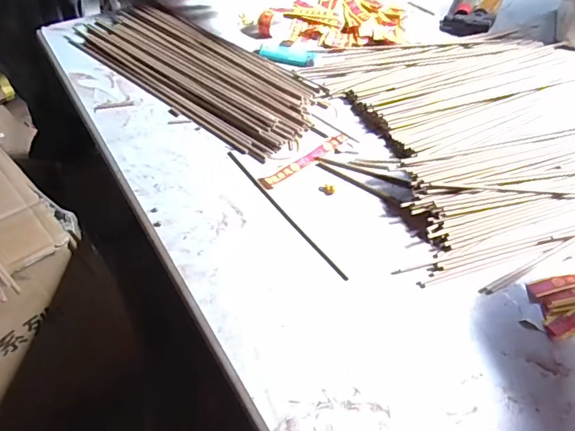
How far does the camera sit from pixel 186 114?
0.546 meters

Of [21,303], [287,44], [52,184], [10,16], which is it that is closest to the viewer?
[21,303]

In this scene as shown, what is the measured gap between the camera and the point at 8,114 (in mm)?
1110

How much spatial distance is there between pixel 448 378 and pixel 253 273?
18.8 centimetres

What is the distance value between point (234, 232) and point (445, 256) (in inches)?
8.05

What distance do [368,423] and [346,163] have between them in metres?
0.271

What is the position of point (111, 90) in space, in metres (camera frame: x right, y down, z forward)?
(-0.217, -0.155, 0.567)

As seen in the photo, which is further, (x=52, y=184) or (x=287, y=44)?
(x=52, y=184)

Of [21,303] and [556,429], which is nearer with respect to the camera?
[556,429]

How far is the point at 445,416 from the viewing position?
356 mm

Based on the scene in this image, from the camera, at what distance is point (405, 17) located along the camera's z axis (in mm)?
692

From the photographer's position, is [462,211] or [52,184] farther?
[52,184]

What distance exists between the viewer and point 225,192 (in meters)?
0.478

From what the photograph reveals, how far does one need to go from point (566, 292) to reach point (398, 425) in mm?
202

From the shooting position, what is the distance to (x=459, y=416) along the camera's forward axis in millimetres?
356

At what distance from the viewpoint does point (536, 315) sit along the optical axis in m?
0.409

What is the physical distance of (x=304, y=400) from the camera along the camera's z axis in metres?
0.358

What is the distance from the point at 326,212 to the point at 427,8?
1.550 ft

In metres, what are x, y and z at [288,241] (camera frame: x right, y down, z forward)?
(0.001, 0.025, 0.447)

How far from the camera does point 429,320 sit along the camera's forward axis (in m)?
0.406

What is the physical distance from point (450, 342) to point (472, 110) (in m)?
0.311

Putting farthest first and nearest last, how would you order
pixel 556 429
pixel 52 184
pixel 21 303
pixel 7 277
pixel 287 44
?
pixel 52 184
pixel 287 44
pixel 21 303
pixel 7 277
pixel 556 429

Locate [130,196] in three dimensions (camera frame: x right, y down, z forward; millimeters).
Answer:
(-160, -20, 468)
